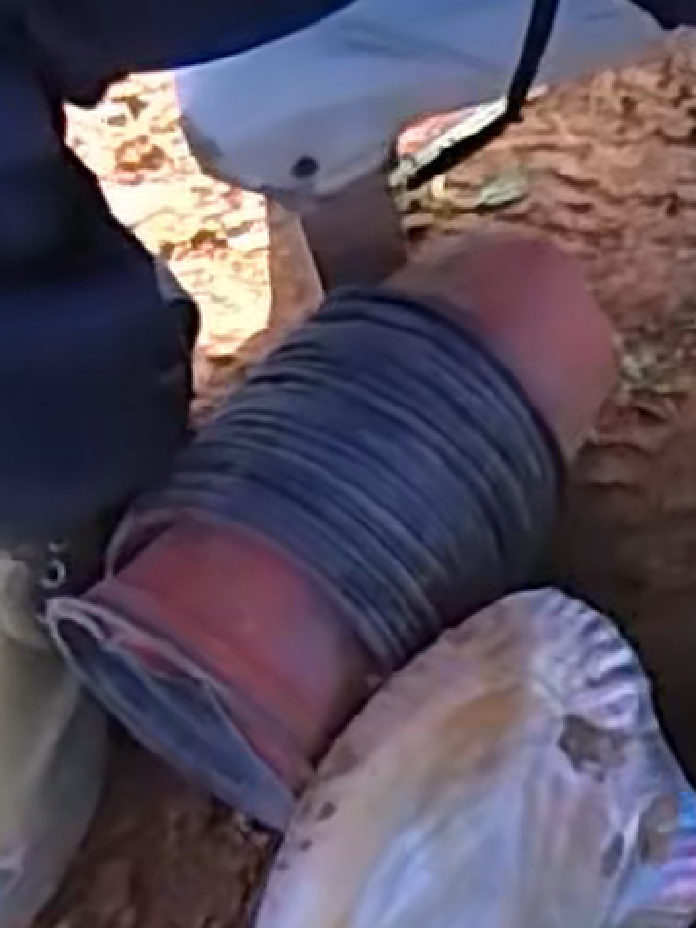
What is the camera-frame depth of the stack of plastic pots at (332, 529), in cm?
45.0
